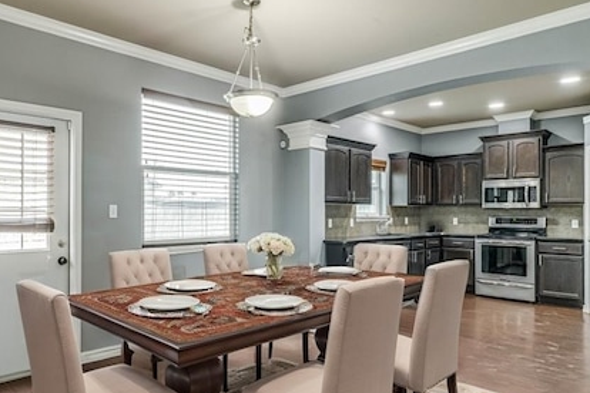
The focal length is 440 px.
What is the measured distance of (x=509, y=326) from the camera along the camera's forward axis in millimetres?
5019

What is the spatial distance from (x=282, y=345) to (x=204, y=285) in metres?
1.77

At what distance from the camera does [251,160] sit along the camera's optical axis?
4882mm

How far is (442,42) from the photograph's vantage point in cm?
395

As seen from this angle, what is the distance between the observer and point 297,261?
5.00 m

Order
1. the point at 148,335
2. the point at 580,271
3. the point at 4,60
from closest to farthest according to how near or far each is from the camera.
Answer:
the point at 148,335 < the point at 4,60 < the point at 580,271

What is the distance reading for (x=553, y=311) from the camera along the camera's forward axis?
5885 millimetres

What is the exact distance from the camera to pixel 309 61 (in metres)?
4.35

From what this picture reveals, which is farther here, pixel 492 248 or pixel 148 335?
pixel 492 248

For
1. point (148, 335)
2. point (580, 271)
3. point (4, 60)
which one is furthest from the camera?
point (580, 271)

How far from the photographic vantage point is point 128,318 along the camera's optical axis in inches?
72.5

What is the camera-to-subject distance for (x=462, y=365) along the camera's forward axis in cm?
370

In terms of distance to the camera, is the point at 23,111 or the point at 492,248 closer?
the point at 23,111

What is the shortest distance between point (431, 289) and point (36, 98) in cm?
305

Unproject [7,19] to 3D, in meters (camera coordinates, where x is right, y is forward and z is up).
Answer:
(-2.09, 3.04, 1.29)

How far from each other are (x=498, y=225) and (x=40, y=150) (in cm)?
644

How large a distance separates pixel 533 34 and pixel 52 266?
13.6 ft

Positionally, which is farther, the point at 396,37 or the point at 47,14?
the point at 396,37

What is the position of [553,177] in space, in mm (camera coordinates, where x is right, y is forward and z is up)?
(3548, 6524, 248)

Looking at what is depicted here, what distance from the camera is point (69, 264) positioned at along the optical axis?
10.9ft

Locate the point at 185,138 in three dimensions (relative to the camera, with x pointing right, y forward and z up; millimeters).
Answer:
(-1096, 4295, 569)

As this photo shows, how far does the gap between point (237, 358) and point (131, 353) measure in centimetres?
119

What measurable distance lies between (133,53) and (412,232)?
567 cm
